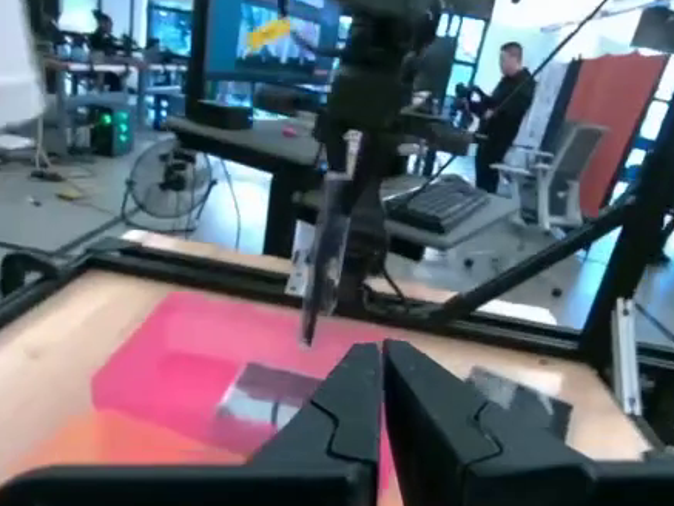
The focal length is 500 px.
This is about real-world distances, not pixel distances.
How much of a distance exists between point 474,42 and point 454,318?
3.773 metres

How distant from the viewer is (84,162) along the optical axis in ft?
15.031

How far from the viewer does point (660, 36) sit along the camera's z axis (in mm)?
3839

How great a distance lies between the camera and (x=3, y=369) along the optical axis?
18.60 inches

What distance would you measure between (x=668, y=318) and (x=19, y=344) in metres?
3.505

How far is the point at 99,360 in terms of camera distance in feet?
1.684

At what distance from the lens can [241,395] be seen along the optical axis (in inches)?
18.91

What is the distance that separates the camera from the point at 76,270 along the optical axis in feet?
2.212

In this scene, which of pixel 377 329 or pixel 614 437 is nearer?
pixel 614 437

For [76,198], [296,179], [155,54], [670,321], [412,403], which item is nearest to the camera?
[412,403]

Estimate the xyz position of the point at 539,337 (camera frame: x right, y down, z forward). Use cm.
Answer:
(29.3, 12.2, 72.3)

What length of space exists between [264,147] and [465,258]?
252.0 cm

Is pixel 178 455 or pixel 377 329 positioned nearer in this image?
pixel 178 455

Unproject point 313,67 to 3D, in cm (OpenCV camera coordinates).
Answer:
(-7.1, -56.0, 151.9)

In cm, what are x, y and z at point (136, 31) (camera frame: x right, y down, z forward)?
(-184.0, -202.8, 458.2)

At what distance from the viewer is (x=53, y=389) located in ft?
1.500

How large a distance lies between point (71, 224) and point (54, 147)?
1851 millimetres

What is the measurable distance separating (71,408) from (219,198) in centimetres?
343.7

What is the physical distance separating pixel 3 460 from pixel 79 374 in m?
0.119

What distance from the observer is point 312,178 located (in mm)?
1061

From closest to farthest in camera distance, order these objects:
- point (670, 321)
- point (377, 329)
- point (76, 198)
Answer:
point (377, 329), point (670, 321), point (76, 198)

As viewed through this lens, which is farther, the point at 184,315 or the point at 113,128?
the point at 113,128

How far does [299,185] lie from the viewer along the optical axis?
42.61 inches
